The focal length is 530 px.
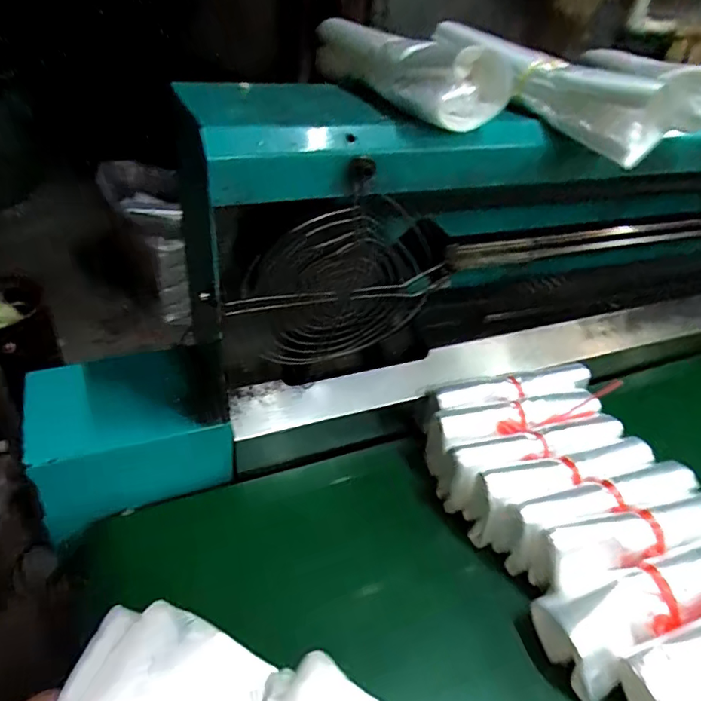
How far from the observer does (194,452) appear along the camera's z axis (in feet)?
1.58

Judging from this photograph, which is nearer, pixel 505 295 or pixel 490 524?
pixel 490 524

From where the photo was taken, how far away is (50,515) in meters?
0.45

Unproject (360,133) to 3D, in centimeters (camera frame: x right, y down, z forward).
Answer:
(0.7, -15.0, 36.4)

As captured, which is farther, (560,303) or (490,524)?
(560,303)

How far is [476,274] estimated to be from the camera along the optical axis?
528mm

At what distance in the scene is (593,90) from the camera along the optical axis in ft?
1.25

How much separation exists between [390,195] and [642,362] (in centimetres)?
51.0

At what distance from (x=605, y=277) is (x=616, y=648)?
0.40 m

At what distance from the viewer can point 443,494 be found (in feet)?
1.71

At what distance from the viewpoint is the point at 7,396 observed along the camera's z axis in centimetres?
123.3

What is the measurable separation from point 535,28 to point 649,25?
0.29 meters

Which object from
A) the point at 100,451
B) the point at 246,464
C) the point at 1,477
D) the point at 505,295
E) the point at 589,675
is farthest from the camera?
the point at 1,477

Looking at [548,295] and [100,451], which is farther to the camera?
[548,295]

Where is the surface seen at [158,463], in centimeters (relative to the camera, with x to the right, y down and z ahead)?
(-17.1, 10.1, 47.2)

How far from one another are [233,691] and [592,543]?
0.31 meters

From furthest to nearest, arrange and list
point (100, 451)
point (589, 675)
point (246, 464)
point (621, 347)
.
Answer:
point (621, 347)
point (246, 464)
point (100, 451)
point (589, 675)

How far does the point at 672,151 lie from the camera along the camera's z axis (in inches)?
19.29

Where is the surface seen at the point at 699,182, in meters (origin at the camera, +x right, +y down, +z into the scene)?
(0.351, -0.169, 0.533)

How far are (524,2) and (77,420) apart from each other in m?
1.26

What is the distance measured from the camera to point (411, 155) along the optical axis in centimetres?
37.9

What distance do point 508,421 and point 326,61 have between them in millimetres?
387

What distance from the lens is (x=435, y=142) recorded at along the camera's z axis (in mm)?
382
